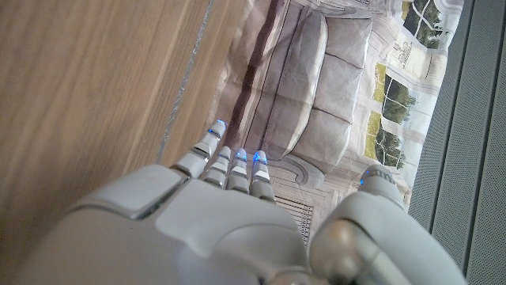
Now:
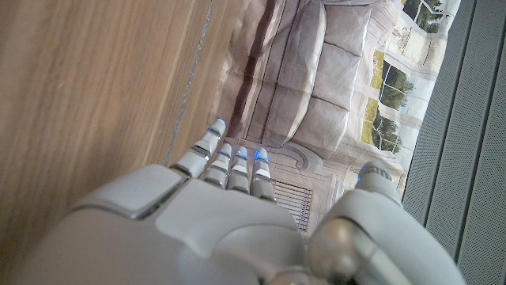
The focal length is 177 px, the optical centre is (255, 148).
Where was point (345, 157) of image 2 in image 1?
[347, 172]
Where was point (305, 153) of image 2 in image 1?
[305, 167]
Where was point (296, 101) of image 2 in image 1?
[296, 112]
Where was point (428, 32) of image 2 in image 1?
[429, 48]
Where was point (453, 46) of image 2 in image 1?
[450, 63]
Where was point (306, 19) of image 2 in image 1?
[307, 30]
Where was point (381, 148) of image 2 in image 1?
[384, 163]
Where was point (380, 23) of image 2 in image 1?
[382, 37]
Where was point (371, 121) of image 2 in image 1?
[374, 135]
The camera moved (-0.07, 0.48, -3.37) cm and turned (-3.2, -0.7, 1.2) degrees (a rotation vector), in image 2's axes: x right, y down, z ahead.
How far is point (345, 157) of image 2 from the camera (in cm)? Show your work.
In image 1: (347, 172)
Lens distortion: small
With the camera's turn undone = (347, 172) rotated by (3.2, 0.7, -1.2) degrees = (350, 160)
Disparity in x = 350 − 345 = 5 px, too small to triangulate
Depth ≈ 63.9 cm
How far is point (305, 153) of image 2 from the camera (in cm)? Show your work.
In image 1: (305, 167)
Lens distortion: small
With the camera's turn undone = (305, 167) rotated by (3.2, 0.7, -1.2) degrees = (307, 156)
Disparity in y = 156 − 153 = 3 px, too small to triangulate
Depth ≈ 63.4 cm
